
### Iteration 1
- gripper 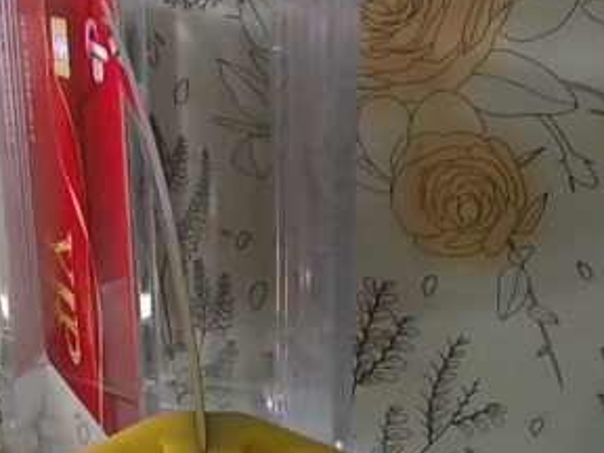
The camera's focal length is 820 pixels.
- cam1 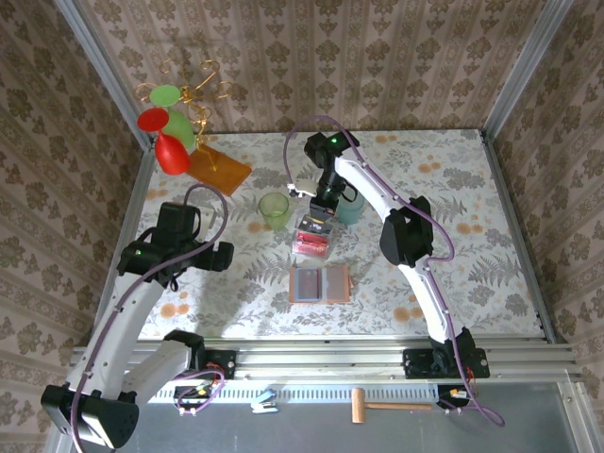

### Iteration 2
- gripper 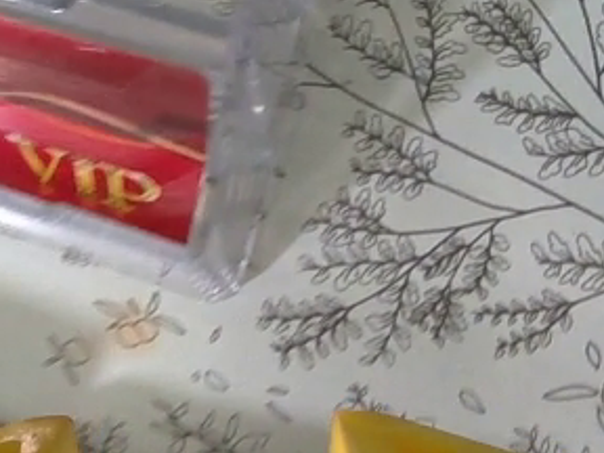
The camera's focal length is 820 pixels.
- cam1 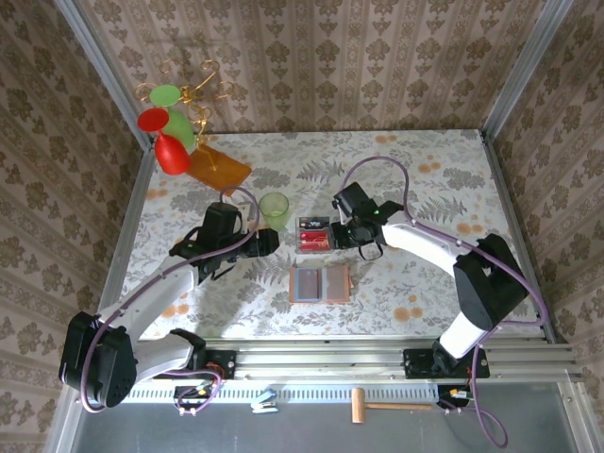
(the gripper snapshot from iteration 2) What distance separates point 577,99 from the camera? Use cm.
15.7
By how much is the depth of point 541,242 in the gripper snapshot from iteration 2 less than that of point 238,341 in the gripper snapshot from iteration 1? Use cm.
2.6
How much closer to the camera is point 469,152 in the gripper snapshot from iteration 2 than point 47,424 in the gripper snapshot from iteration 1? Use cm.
4.7
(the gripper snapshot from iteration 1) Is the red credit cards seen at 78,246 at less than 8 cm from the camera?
no
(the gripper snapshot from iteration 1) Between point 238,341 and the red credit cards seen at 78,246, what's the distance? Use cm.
5.8
